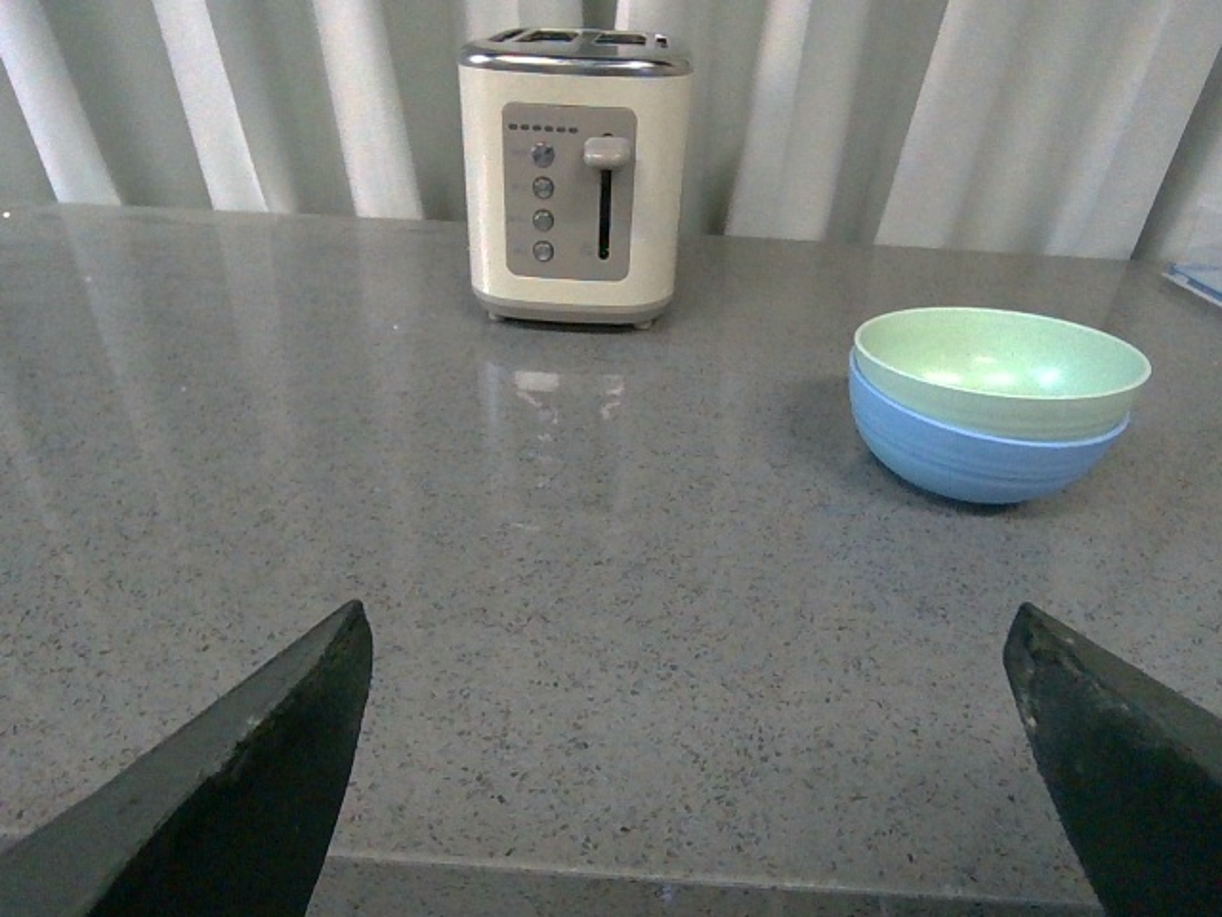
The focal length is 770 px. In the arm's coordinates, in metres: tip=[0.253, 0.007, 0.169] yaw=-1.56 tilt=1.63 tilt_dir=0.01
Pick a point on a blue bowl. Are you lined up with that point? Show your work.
Blue bowl: pixel (969, 467)
Spot straight below the gripper: below the picture
Offset right in the picture ≈ 0.159 m
Offset up in the picture ≈ 0.229 m
Picture right, in the arm's axes = (cos(yaw), sin(yaw)) = (cos(-1.56), sin(-1.56)) = (0.011, -1.000)
Picture up, in the arm's axes = (-sin(yaw), cos(yaw)) = (1.000, 0.011)
Move = offset right × picture right + offset up × picture up = 0.159 × (0.011, -1.000) + 0.229 × (1.000, 0.011) = (0.231, -0.156) m
New position = tip + move = (0.253, 0.007) + (0.231, -0.156) = (0.484, -0.149) m
Distance to move = √(0.231² + (-0.156)²) = 0.279 m
Lined up (within 0.02 m)? 0.279 ≥ 0.02, so no
